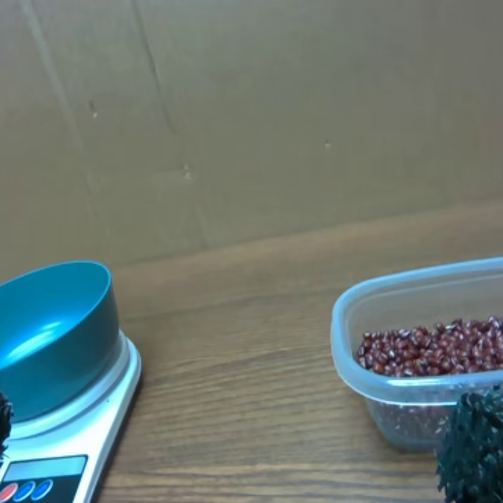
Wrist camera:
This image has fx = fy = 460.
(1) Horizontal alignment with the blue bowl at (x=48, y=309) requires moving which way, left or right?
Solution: Left.
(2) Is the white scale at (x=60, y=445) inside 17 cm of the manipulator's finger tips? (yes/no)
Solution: No.
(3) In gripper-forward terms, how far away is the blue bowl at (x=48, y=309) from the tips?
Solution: 32 cm.
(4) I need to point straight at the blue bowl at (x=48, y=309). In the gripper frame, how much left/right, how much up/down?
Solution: Left: 19 cm, down: 17 cm.
